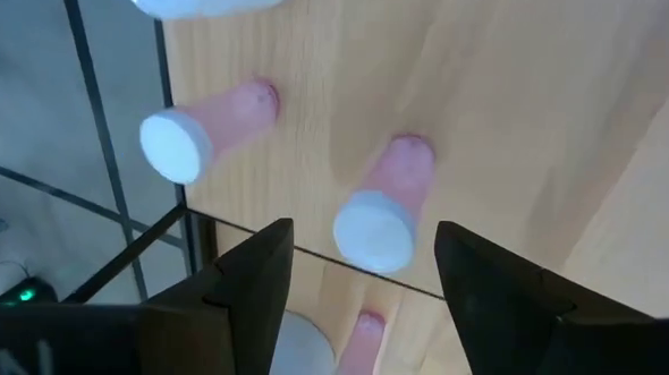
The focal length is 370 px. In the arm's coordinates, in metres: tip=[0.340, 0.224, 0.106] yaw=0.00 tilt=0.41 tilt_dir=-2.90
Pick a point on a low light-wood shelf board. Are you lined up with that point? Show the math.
Low light-wood shelf board: at (492, 59)
Going straight down, the gripper lands at: (371, 230)
Error right in the image ≈ 0.026 m
Error up in the image ≈ 0.044 m
Image right, in the arm's axes = (cos(yaw), sin(yaw)) = (cos(0.00), sin(0.00)) = (1.000, 0.000)
Image up, in the arm's axes = (-sin(yaw), cos(yaw)) = (0.000, 1.000)
Move = error right × image right + error up × image up = 0.026 × (1.000, 0.000) + 0.044 × (0.000, 1.000) = (0.026, 0.044) m
Goal = tip + move = (0.340, 0.224) + (0.026, 0.044) = (0.366, 0.268) m
Distance to move = √(0.026² + 0.044²) = 0.051 m
Lined up (within 0.02 m)? 0.051 ≥ 0.02, so no
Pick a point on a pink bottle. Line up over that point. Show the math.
Pink bottle: at (189, 133)
Going straight down, the gripper lands at: (371, 230)
Error right in the image ≈ -0.066 m
Error up in the image ≈ 0.022 m
Image right, in the arm's axes = (cos(yaw), sin(yaw)) = (cos(0.00), sin(0.00)) = (1.000, 0.000)
Image up, in the arm's axes = (-sin(yaw), cos(yaw)) = (0.000, 1.000)
Move = error right × image right + error up × image up = -0.066 × (1.000, 0.000) + 0.022 × (0.000, 1.000) = (-0.066, 0.022) m
Goal = tip + move = (0.340, 0.224) + (-0.066, 0.022) = (0.274, 0.246) m
Distance to move = √((-0.066)² + 0.022²) = 0.070 m
Lined up to begin with (within 0.02 m)? 0.070 ≥ 0.02, so no
